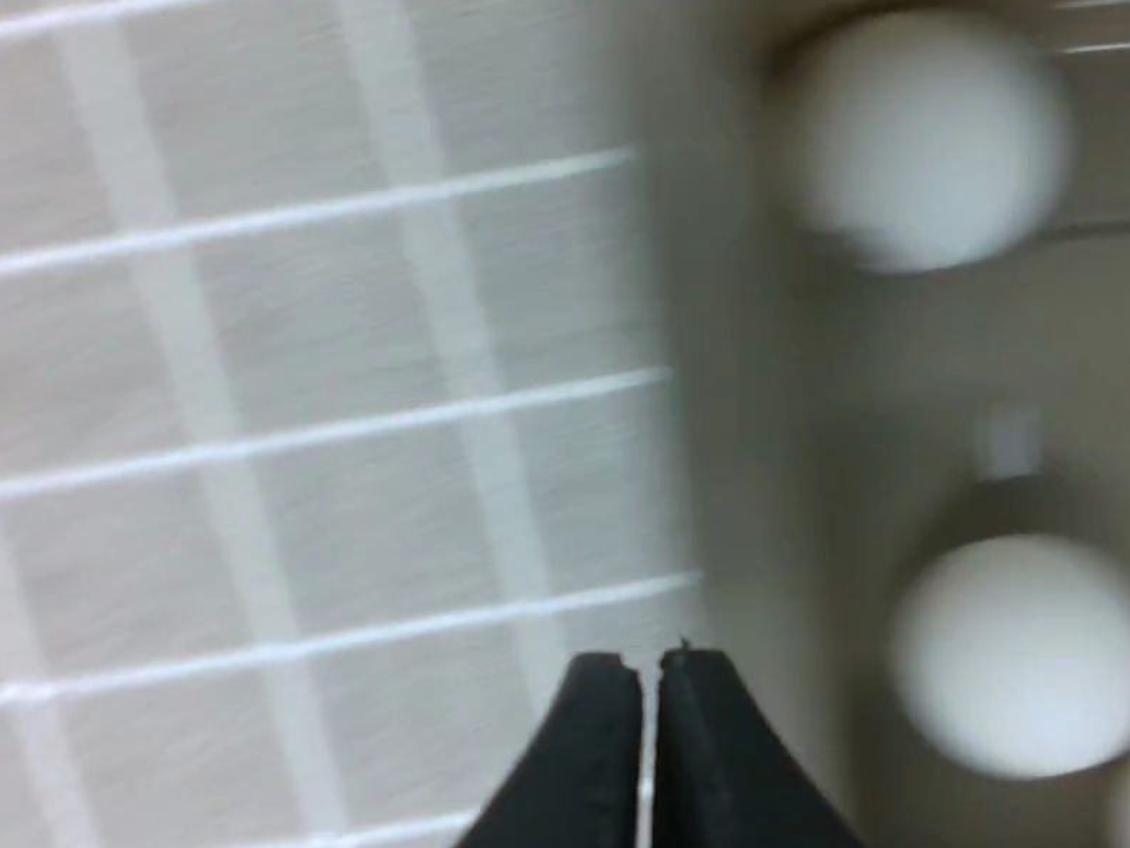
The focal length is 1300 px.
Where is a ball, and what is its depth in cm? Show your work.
Pixel: (1030, 656)
Opposite edges: (1006, 538), (1054, 775)
Size in pixels = sqrt((1054 - 1006)^2 + (775 - 538)^2) = 242 px
Real size ≈ 4.1 cm
Depth = focal length * real size / size in pixels = 1300 * 4.1 / 242 = 22.0 cm
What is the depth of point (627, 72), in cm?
22.0
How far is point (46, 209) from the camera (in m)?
0.222
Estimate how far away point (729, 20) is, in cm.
21.9
